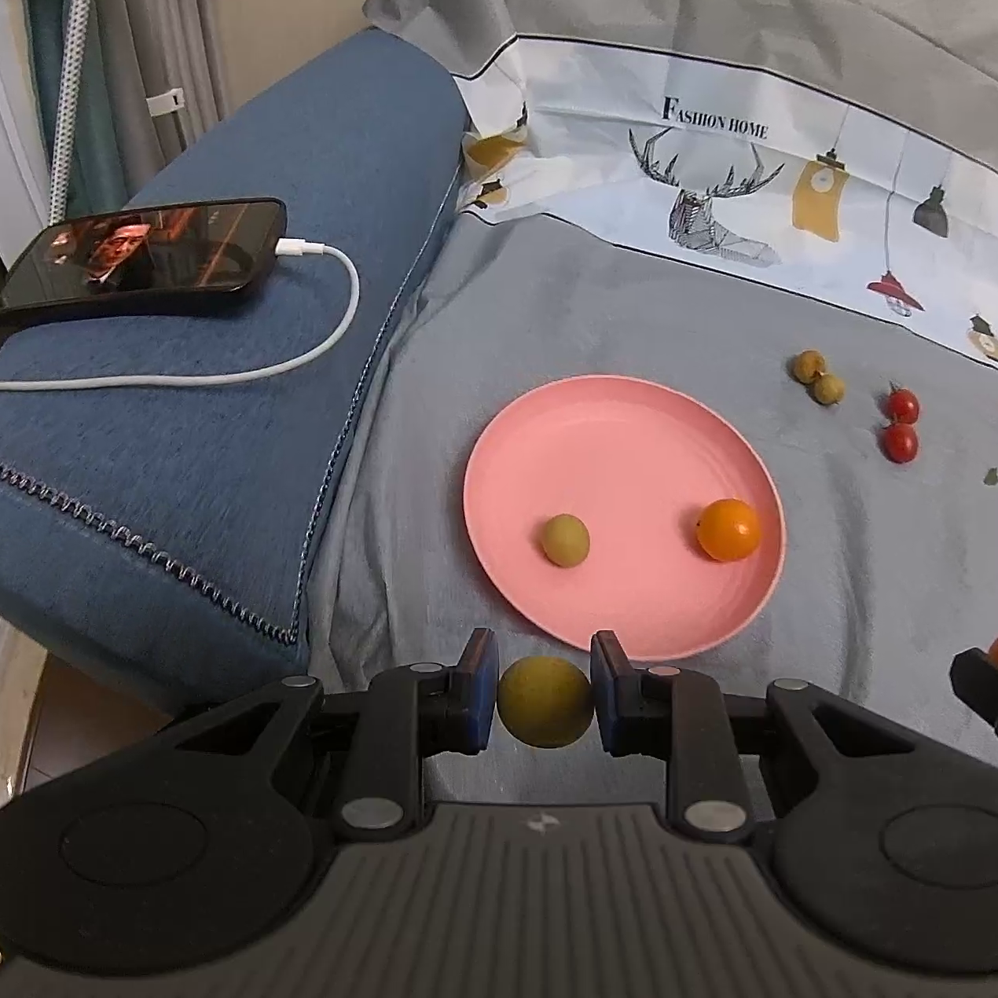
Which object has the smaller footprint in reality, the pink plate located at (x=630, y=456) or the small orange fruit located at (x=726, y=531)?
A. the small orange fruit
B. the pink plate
A

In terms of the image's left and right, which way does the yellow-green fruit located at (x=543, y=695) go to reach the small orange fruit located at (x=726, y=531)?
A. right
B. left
A

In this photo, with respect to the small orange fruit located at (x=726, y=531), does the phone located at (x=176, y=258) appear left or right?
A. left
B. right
A

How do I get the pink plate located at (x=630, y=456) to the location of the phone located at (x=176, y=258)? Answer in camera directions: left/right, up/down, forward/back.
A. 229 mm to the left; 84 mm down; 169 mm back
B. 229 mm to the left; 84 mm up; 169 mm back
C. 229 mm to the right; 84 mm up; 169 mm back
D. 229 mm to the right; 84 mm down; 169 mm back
B

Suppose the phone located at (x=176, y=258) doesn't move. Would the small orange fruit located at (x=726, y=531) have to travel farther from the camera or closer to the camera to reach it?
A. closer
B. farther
A

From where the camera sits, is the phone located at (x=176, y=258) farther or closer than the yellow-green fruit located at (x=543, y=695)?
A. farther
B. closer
A

